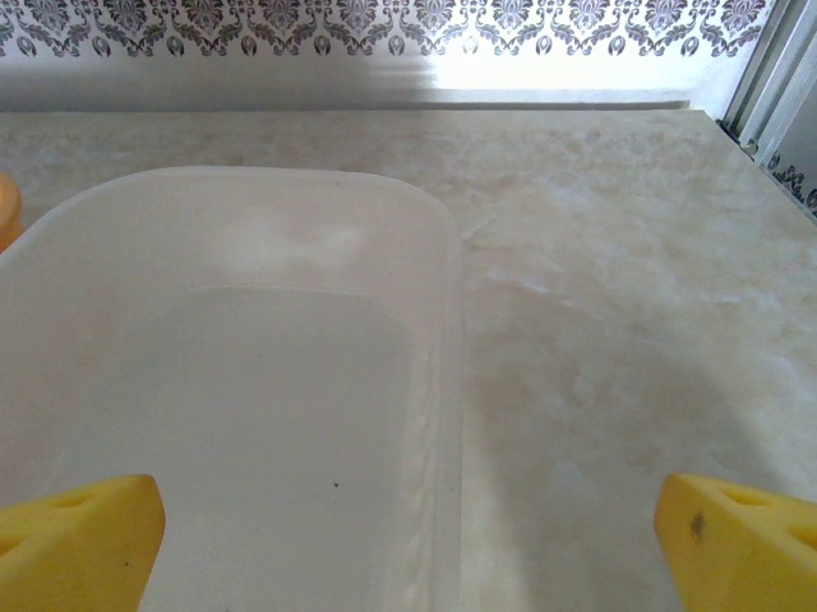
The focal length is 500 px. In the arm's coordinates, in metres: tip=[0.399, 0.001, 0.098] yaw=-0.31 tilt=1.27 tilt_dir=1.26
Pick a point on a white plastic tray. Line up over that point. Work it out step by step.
White plastic tray: at (236, 334)
Where the gripper would land: (413, 544)
Error right in the image: about -0.080 m
Error up in the image: about 0.117 m
Image right, in the arm's axes = (cos(yaw), sin(yaw)) = (cos(-0.31), sin(-0.31)) = (0.952, -0.305)
Image up, in the arm's axes = (-sin(yaw), cos(yaw)) = (0.305, 0.952)
Move = error right * image right + error up * image up = -0.080 * (0.952, -0.305) + 0.117 * (0.305, 0.952) = (-0.040, 0.136) m
Goal = tip + move = (0.399, 0.001) + (-0.040, 0.136) = (0.359, 0.137) m
Distance to move = sqrt((-0.040)^2 + 0.136^2) = 0.142 m
Lined up already (within 0.02 m)? 0.142 >= 0.02, so no
